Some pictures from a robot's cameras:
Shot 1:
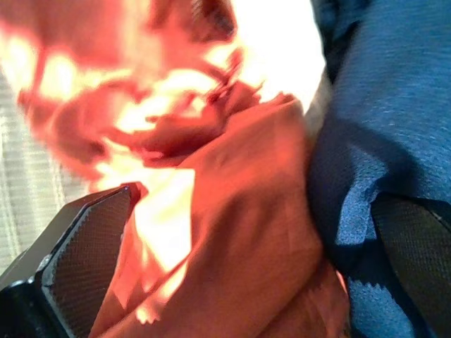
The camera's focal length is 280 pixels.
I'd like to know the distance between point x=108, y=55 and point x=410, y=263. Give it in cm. about 14.4 centimeters
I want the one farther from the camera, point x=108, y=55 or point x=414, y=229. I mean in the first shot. point x=108, y=55
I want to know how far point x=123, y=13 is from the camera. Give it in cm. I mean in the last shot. about 12.6 centimeters
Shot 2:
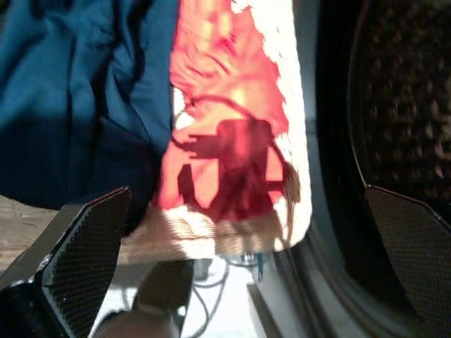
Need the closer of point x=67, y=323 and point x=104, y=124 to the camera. point x=67, y=323
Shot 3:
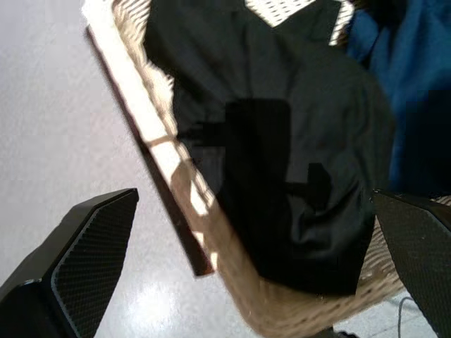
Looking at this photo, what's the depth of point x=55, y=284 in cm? about 6.4 centimeters
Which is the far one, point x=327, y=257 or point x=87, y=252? point x=327, y=257
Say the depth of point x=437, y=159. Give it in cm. about 22.1 centimeters
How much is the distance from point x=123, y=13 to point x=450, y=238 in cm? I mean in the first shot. about 14.7 centimeters
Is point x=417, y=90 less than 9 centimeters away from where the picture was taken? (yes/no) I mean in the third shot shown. no
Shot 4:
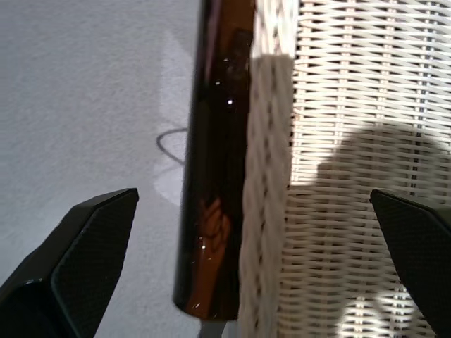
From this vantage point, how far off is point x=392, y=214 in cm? about 9.1 centimeters
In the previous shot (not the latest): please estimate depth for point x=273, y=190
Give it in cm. about 22.9 centimeters
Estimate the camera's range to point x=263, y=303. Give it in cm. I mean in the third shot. about 21.5 centimeters
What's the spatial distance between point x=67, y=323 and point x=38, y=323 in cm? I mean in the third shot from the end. about 0.7 centimeters
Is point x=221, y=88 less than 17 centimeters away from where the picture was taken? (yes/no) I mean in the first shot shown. yes
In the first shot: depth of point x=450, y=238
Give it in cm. about 6.8 centimeters
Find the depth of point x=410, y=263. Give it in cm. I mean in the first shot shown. about 8.2 centimeters
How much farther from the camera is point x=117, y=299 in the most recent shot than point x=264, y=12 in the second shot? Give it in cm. 26.2 centimeters
